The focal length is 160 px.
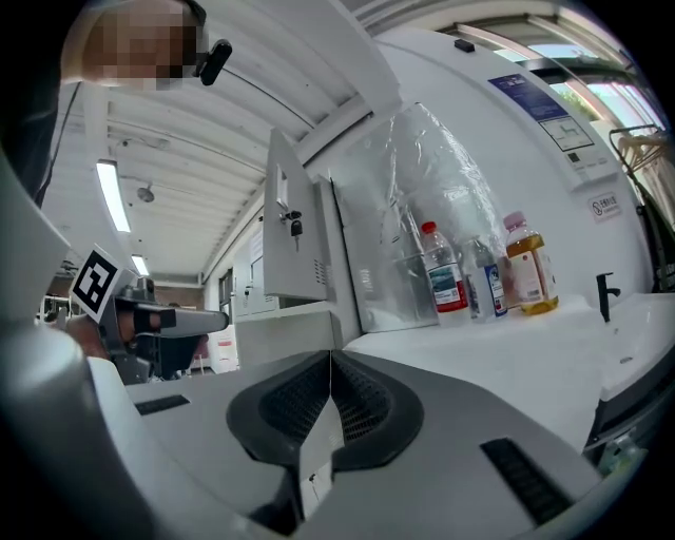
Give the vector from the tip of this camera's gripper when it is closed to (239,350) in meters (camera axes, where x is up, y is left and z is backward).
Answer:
(-0.087, 0.161, -0.133)

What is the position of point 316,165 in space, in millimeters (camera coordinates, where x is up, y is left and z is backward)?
(960, 168, -1284)

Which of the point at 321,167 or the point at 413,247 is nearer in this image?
the point at 413,247

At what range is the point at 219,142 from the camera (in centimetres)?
101.3

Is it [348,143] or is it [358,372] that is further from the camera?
[348,143]

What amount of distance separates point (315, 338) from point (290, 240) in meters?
0.241

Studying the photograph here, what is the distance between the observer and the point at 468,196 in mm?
294

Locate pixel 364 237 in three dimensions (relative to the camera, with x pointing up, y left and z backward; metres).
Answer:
(0.101, -0.088, -0.475)

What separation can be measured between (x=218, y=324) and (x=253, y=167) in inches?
72.97

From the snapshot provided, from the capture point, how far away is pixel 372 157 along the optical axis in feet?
1.548

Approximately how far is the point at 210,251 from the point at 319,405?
378.8 centimetres

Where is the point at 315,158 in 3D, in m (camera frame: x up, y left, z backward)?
(1.052, 0.184, -1.308)

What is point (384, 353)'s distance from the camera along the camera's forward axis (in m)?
0.273

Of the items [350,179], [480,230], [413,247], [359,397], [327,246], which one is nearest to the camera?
[359,397]

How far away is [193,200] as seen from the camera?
4.986 ft

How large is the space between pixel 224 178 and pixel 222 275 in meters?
2.935

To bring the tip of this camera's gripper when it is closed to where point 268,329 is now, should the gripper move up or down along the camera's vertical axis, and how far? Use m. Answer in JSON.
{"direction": "down", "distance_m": 0.064}

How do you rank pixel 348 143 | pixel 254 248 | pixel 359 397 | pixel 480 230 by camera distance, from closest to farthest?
pixel 359 397
pixel 480 230
pixel 254 248
pixel 348 143

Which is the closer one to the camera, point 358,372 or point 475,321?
point 358,372

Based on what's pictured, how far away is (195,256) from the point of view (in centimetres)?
280.2

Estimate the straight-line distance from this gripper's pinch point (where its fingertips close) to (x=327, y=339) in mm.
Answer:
324

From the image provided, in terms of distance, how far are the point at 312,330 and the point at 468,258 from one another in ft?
1.233

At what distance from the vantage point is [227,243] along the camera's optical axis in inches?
93.84

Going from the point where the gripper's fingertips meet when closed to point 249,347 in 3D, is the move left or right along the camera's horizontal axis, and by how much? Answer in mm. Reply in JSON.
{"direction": "left", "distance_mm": 149}

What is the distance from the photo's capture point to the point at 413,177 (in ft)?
1.257

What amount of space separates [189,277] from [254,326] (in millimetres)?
4829

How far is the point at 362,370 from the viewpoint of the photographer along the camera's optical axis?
73 mm
